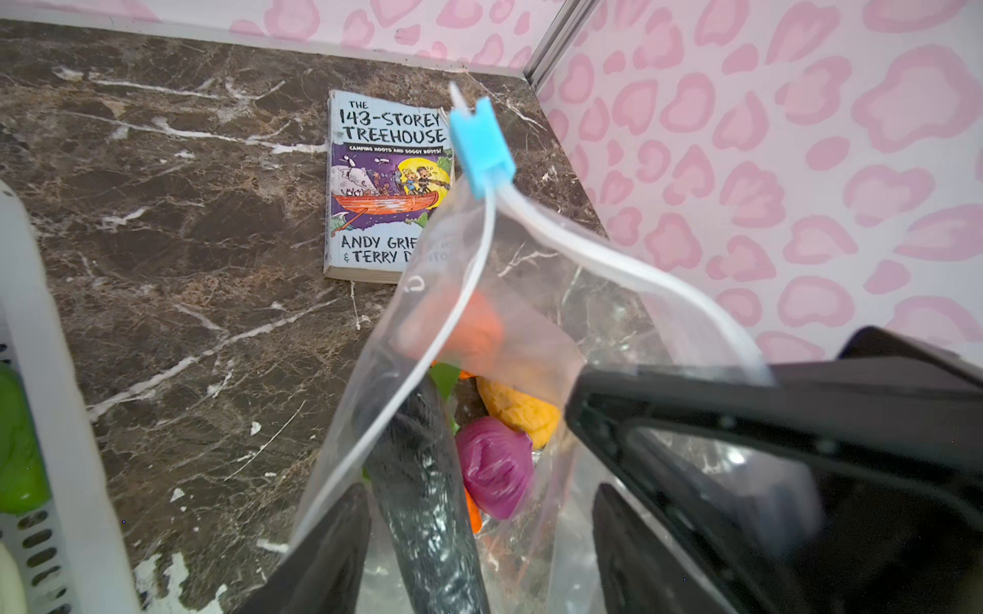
Is the paperback book at x=383, y=175 at a distance of less than 0.66 metres from the tips of the gripper fingers? (Y/N)
Answer: Y
